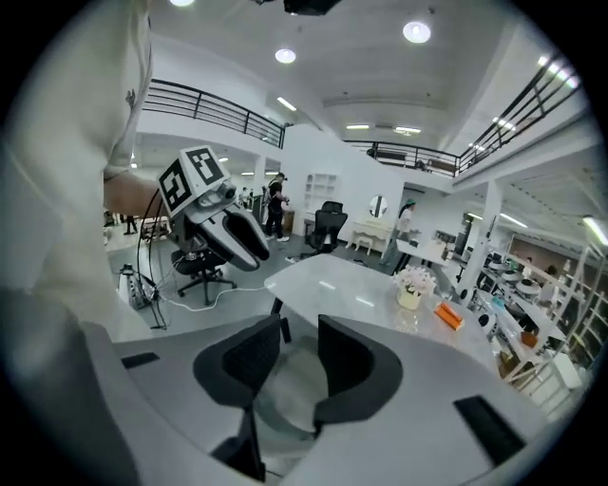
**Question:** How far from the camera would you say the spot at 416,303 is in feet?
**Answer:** About 1.8 feet

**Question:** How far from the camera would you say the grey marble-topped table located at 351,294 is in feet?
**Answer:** About 2.2 feet

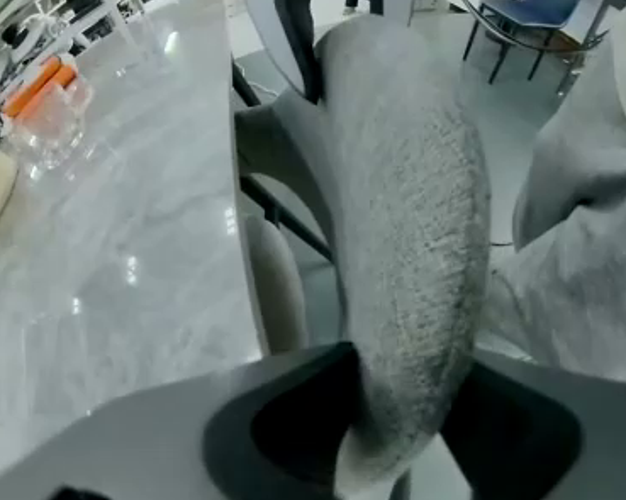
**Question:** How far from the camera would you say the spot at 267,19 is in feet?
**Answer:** About 0.4 feet

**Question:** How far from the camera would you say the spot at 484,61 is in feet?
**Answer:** About 3.9 feet

